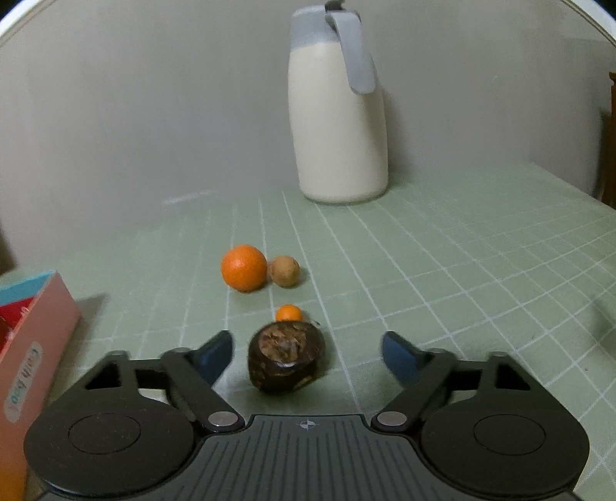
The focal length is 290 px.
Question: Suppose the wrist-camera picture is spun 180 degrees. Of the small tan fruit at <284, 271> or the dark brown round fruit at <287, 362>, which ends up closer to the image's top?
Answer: the dark brown round fruit

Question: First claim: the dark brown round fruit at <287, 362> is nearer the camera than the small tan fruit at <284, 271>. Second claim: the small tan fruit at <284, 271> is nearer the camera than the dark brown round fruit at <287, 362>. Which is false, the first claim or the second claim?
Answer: the second claim

